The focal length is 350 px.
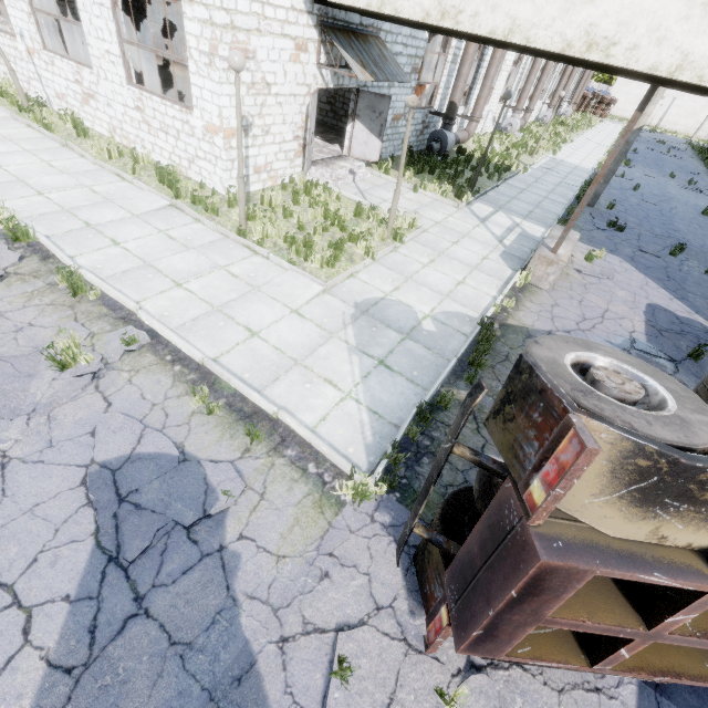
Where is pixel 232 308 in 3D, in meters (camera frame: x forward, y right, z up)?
(6.62, -2.26, 0.86)

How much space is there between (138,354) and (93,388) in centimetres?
79

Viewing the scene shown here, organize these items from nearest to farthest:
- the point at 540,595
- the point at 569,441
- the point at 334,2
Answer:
the point at 569,441 → the point at 540,595 → the point at 334,2

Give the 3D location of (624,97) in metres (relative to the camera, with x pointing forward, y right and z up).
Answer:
(60.81, 46.46, 43.99)

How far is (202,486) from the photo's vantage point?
4113mm

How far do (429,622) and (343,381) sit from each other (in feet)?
10.9

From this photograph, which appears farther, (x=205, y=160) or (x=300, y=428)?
(x=205, y=160)

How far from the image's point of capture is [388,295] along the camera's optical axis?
7.86 m

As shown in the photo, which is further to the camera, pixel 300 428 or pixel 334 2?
pixel 334 2

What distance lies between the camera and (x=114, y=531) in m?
3.68

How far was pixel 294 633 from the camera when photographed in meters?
3.34

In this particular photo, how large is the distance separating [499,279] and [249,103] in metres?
8.01

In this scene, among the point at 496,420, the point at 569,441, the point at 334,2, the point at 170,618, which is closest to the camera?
the point at 569,441

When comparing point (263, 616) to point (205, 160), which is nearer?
point (263, 616)

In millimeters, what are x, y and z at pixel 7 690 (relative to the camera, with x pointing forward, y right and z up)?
(2775, -2719, -2641)

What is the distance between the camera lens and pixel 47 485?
389cm

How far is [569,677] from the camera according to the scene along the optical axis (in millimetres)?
3465

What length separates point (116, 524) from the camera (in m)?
3.73

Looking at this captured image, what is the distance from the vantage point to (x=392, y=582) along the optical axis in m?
3.79

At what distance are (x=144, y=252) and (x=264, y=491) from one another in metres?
5.93

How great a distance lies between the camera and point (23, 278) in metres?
6.21

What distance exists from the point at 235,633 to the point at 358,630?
45.5 inches

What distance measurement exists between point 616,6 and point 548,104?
37.7 metres
